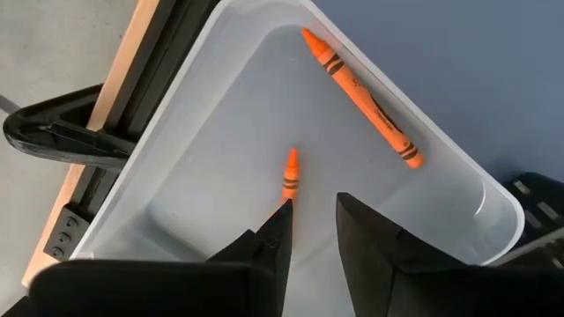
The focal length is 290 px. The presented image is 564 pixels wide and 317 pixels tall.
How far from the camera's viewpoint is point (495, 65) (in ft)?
0.432

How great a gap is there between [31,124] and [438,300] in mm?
215

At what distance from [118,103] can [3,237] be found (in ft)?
3.657

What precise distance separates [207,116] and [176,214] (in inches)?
3.12

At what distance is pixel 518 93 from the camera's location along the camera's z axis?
0.135 m

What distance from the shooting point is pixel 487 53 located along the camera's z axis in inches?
5.12

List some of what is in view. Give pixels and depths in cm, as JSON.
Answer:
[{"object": "pale bin", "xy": [176, 176], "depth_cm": 18.6}]

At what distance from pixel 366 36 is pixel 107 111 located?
0.160 meters

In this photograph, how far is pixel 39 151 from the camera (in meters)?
0.154

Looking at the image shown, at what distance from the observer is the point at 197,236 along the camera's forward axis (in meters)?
0.206

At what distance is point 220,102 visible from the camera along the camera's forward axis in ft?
0.521

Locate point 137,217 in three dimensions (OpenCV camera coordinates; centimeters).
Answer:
(-10.0, 3.8, 19.2)

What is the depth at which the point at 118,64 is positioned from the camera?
0.164 m

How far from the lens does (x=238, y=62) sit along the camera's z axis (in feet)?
0.471

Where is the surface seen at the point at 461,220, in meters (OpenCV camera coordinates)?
(0.105, 0.035, 0.167)

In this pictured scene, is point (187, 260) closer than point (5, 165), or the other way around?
point (187, 260)

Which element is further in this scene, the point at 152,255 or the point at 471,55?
the point at 152,255

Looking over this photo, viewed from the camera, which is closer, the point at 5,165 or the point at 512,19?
the point at 512,19
